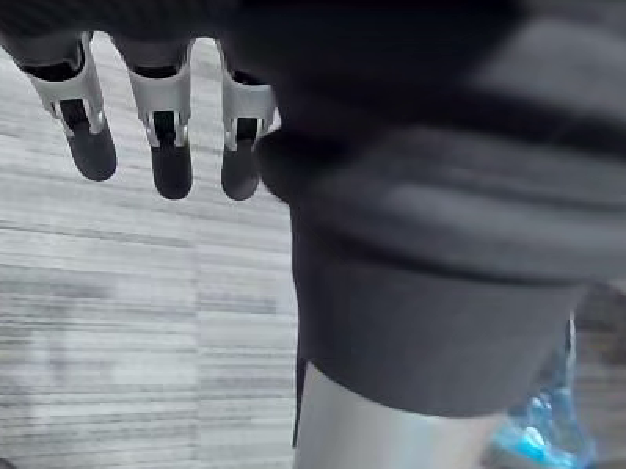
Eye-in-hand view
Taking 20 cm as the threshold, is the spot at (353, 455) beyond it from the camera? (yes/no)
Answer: no
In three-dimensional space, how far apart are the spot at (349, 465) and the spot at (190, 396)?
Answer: approx. 54.6 cm
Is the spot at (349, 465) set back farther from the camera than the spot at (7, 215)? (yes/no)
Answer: no
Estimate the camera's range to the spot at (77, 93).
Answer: approx. 13.6 cm
